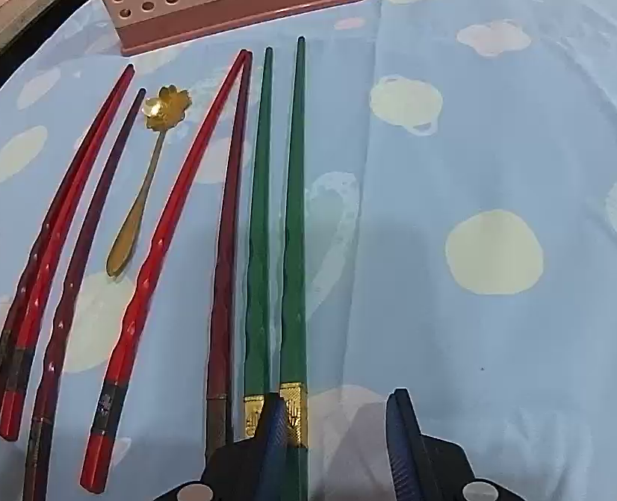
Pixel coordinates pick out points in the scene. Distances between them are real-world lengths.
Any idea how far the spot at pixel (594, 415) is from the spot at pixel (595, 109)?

14.1 centimeters

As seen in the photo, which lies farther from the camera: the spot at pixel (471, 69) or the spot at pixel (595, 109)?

the spot at pixel (471, 69)

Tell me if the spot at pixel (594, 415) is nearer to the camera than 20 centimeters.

yep

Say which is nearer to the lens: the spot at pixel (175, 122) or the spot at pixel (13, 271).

the spot at pixel (13, 271)

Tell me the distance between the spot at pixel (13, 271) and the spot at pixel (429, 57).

23.8 centimeters

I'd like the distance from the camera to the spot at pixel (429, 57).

22.0 centimeters

